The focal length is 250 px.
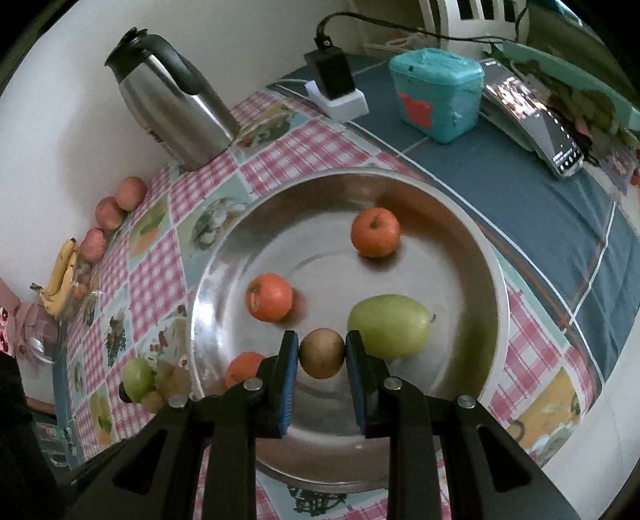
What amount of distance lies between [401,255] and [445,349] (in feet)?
0.246

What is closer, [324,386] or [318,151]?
[324,386]

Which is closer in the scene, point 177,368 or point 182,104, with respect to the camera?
point 177,368

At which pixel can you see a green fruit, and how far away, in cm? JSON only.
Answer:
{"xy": [387, 326], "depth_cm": 12.7}

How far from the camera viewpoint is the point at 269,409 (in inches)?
2.82

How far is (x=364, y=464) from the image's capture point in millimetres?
116

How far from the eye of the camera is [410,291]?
6.49 inches

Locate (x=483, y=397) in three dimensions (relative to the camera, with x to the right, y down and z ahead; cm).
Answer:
(8.7, 6.5, 9.7)

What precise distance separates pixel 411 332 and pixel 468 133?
0.232m

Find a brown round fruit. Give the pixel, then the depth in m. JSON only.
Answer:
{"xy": [322, 353], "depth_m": 0.115}

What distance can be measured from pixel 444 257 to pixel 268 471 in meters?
0.187

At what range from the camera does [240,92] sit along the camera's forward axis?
388 mm

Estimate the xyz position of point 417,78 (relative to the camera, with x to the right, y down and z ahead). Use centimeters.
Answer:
(8.7, -17.3, 15.0)

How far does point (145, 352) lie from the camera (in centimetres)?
23.5

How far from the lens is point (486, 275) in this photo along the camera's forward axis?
123 mm

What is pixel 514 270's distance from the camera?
0.141 meters

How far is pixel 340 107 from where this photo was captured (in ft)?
0.798

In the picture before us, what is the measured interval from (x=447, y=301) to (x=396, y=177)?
97 millimetres

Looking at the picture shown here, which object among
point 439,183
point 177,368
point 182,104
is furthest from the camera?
point 182,104
